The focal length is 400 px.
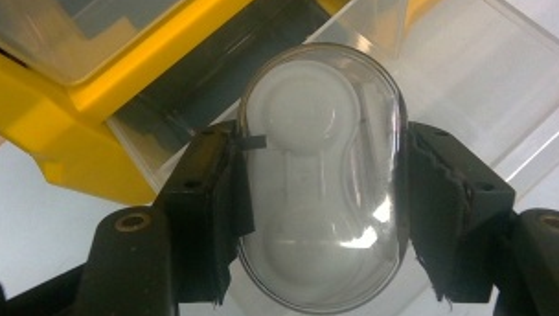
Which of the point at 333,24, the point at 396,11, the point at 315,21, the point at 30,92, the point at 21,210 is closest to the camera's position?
the point at 30,92

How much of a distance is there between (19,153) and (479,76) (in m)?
0.294

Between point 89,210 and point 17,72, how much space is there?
0.165m

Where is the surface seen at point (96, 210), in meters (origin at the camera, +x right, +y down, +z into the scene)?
(-0.112, 0.032, 0.247)

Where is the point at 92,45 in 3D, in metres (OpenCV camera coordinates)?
(-0.054, -0.033, 0.115)

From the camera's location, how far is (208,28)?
0.125 meters

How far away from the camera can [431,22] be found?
231mm

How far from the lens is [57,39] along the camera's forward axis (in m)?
0.109

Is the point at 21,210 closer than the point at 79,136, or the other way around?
the point at 79,136

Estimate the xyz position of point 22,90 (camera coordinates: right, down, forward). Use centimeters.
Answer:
(-6.5, -1.7, 10.0)

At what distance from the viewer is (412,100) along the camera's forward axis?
0.221 metres

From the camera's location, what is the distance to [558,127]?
104 millimetres

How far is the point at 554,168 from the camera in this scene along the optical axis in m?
0.196

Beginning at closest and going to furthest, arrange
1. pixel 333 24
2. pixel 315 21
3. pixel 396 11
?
pixel 333 24, pixel 396 11, pixel 315 21

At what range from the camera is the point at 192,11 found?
12.0 centimetres

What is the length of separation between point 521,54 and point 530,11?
2.7cm

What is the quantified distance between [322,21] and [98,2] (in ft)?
0.451

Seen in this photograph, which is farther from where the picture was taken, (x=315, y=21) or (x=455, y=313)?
(x=315, y=21)

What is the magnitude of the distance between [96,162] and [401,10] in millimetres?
126

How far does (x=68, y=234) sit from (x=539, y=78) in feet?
0.935

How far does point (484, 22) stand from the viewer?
224 mm

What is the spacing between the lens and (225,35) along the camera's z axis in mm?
225

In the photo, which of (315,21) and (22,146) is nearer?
(22,146)
